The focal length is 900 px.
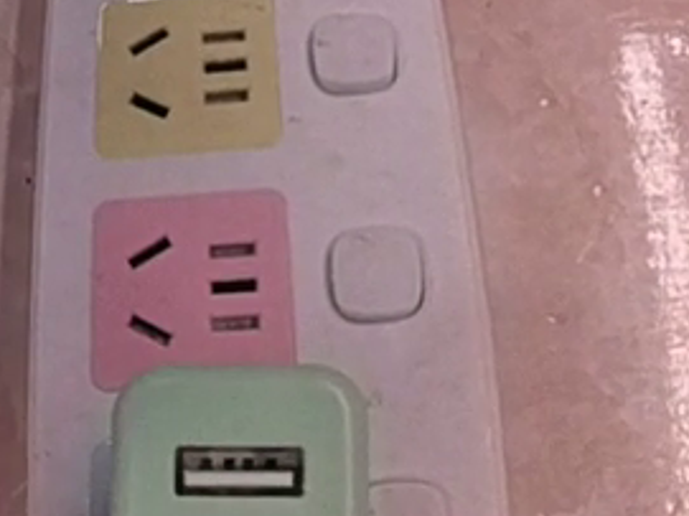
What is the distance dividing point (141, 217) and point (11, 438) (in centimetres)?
5.7

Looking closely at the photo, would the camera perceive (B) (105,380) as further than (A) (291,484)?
Yes

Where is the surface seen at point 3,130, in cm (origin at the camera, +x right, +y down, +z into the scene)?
(-7.6, -2.8, 18.9)

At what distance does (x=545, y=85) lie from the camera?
19.4cm

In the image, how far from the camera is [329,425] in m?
0.087

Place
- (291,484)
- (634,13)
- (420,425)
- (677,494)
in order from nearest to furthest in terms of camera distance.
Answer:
(291,484) → (420,425) → (677,494) → (634,13)

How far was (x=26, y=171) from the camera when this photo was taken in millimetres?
186

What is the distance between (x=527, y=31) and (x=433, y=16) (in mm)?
42

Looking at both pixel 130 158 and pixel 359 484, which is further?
pixel 130 158

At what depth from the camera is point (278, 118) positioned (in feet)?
0.517

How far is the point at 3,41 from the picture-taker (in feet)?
0.644

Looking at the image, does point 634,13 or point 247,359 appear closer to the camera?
point 247,359

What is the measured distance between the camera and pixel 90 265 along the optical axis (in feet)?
0.486

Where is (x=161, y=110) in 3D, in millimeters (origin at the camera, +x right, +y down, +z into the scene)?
(-33, -26, 157)

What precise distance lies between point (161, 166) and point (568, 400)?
0.296 feet

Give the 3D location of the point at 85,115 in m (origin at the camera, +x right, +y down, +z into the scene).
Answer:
(-0.047, -0.026, 0.157)

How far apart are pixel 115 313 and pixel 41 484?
31 millimetres

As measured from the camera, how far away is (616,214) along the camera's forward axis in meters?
0.185

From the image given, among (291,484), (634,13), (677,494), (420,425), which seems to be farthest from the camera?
(634,13)

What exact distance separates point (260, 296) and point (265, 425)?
6.3cm

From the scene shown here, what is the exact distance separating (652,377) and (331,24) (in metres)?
0.095

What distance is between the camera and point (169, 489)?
83 millimetres

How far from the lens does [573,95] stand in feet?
0.635
